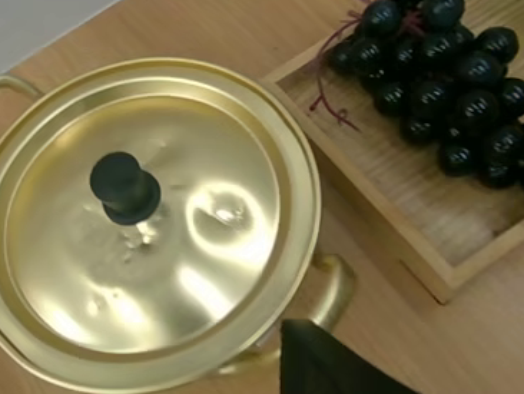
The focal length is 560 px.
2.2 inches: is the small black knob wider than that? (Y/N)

N

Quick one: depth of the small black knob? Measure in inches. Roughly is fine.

That's 9 inches.

